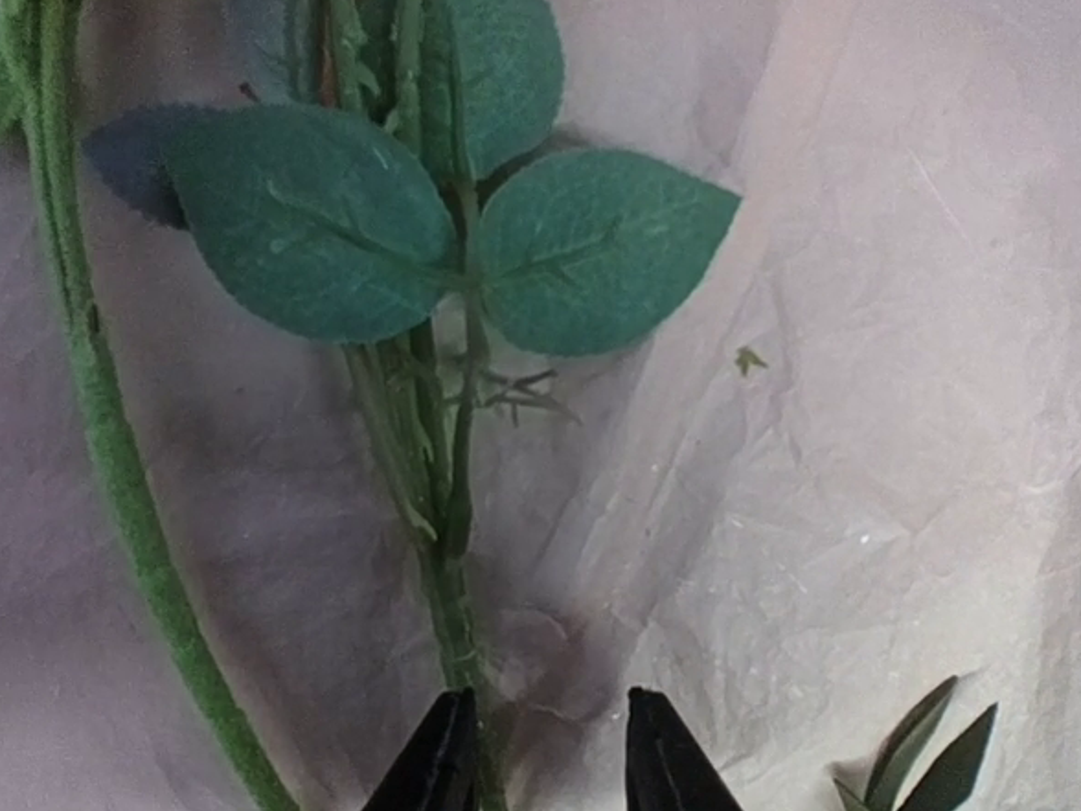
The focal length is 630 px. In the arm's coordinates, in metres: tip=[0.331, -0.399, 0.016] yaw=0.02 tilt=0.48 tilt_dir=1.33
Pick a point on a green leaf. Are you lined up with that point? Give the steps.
Green leaf: pixel (600, 239)
Spot straight below the gripper: (548, 700)
Gap right in the image ≈ 0.007 m
Gap up in the image ≈ 0.076 m
Image right, in the arm's axes = (cos(yaw), sin(yaw)) = (cos(0.02), sin(0.02)) = (1.000, 0.020)
Image up, in the arm's axes = (-sin(yaw), cos(yaw)) = (-0.020, 1.000)
Move = gap right * image right + gap up * image up = 0.007 * (1.000, 0.020) + 0.076 * (-0.020, 1.000) = (0.005, 0.076) m
Goal = tip + move = (0.331, -0.399) + (0.005, 0.076) = (0.336, -0.323) m
Distance to move = sqrt(0.005^2 + 0.076^2) = 0.076 m
Lined up (within 0.02 m)? 0.076 >= 0.02, so no
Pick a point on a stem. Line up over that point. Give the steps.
Stem: pixel (118, 460)
Spot straight below the gripper: (548, 700)
Gap right in the image ≈ -0.070 m
Gap up in the image ≈ 0.042 m
Image right, in the arm's axes = (cos(yaw), sin(yaw)) = (cos(0.02), sin(0.02)) = (1.000, 0.020)
Image up, in the arm's axes = (-sin(yaw), cos(yaw)) = (-0.020, 1.000)
Move = gap right * image right + gap up * image up = -0.070 * (1.000, 0.020) + 0.042 * (-0.020, 1.000) = (-0.071, 0.041) m
Goal = tip + move = (0.331, -0.399) + (-0.071, 0.041) = (0.260, -0.358) m
Distance to move = sqrt((-0.071)^2 + 0.041^2) = 0.082 m
Lined up before the move (within 0.02 m)? 0.082 >= 0.02, so no
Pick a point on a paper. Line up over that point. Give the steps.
Paper: pixel (811, 537)
Spot straight below the gripper: (548, 700)
Gap right in the image ≈ 0.048 m
Gap up in the image ≈ 0.027 m
Image right, in the arm's axes = (cos(yaw), sin(yaw)) = (cos(0.02), sin(0.02)) = (1.000, 0.020)
Image up, in the arm's axes = (-sin(yaw), cos(yaw)) = (-0.020, 1.000)
Move = gap right * image right + gap up * image up = 0.048 * (1.000, 0.020) + 0.027 * (-0.020, 1.000) = (0.047, 0.028) m
Goal = tip + move = (0.331, -0.399) + (0.047, 0.028) = (0.378, -0.371) m
Distance to move = sqrt(0.047^2 + 0.028^2) = 0.055 m
Lined up before the move (within 0.02 m)? 0.055 >= 0.02, so no
